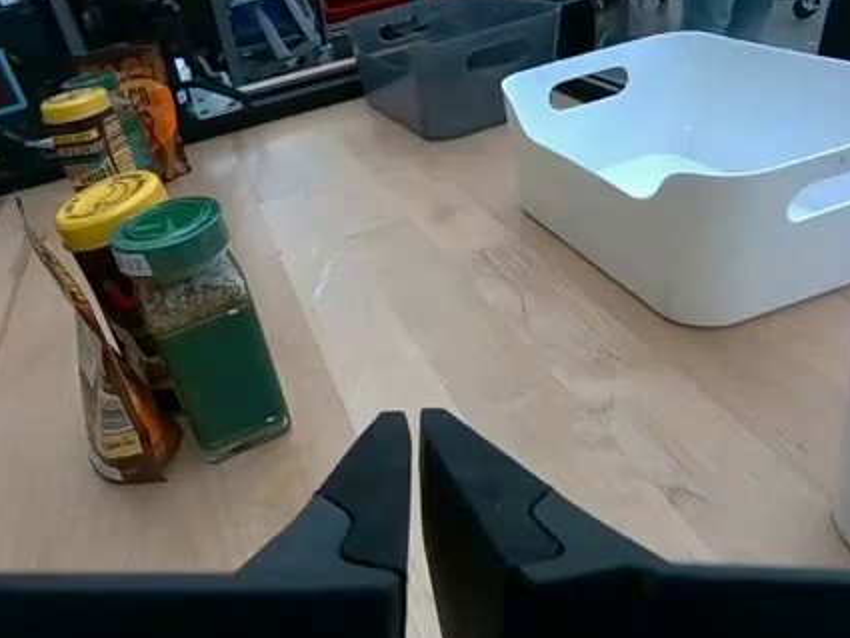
**Question:** Pushed sideways the long way to the frame's border, which border does the yellow-lidded jar near (x=85, y=123) hit, right or left?
**Answer:** right

**Question:** A list sorted from nearest to farthest from the camera puts the yellow-lidded jar near (x=85, y=123) before the green-lidded jar near (x=173, y=253). Is that order wrong or correct?
**Answer:** wrong

**Question:** Is it correct to say that the yellow-lidded jar near (x=85, y=123) sits farther from the camera than the green-lidded jar near (x=173, y=253)?
**Answer:** yes

**Question:** Suppose the gripper grabbed at its current spot and missed the green-lidded jar near (x=173, y=253); from the camera's view, was the green-lidded jar near (x=173, y=253) to the right or left of the miss?
**Answer:** left

